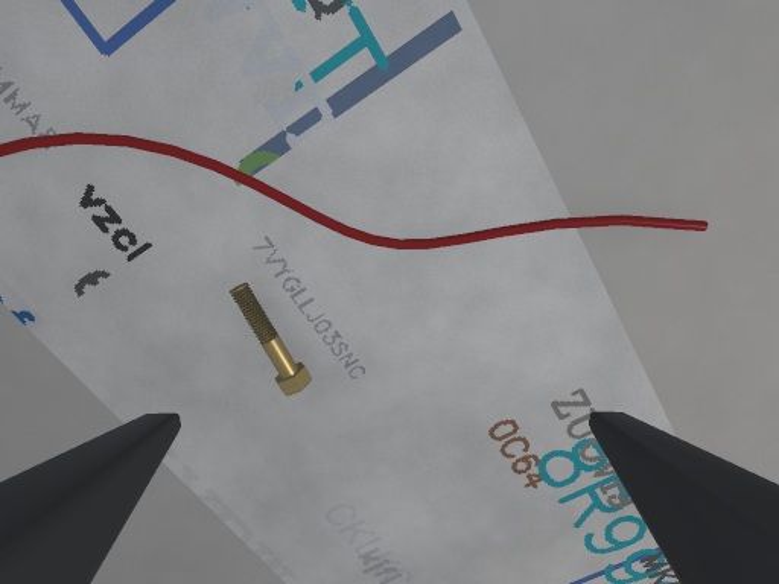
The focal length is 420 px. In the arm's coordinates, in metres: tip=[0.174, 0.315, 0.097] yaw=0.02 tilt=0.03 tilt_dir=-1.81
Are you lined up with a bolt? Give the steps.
Bolt: at (271, 342)
Spot straight below the gripper: (387, 278)
Offset right in the picture ~ -0.046 m
Offset up in the picture ~ -0.023 m
Picture right, in the arm's axes = (cos(yaw), sin(yaw)) = (cos(0.02), sin(0.02)) = (1.000, 0.020)
Picture up, in the arm's axes = (-sin(yaw), cos(yaw)) = (-0.020, 1.000)
Move = offset right * picture right + offset up * picture up = -0.046 * (1.000, 0.020) + (-0.023) * (-0.020, 1.000) = (-0.046, -0.024) m
Goal = tip + move = (0.174, 0.315) + (-0.046, -0.024) = (0.128, 0.291) m
Length of the move = sqrt((-0.046)**2 + (-0.024)**2) = 0.052 m
Lined up (within 0.02 m)? 0.052 >= 0.02, so no
